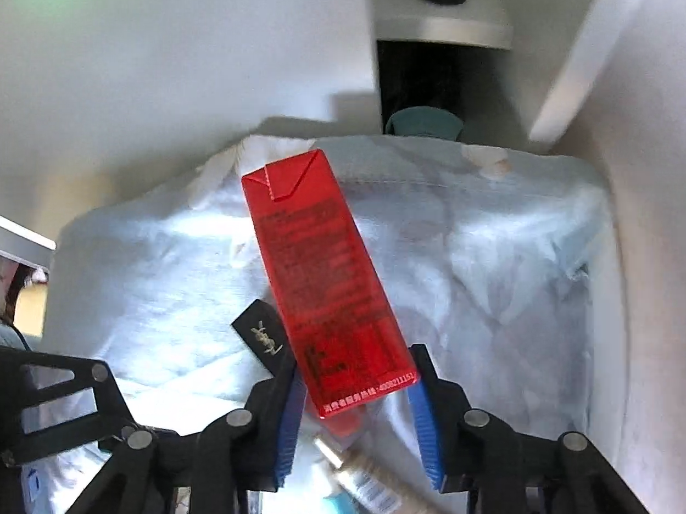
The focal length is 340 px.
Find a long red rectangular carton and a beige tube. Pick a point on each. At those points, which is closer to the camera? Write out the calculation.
Long red rectangular carton: pixel (328, 290), depth ~ 10.9 cm
Beige tube: pixel (389, 504), depth ~ 14.7 cm
Depths: 10.9 < 14.7
Closer to the camera: long red rectangular carton
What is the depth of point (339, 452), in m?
0.16
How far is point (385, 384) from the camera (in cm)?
9.8
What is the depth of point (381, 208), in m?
0.19
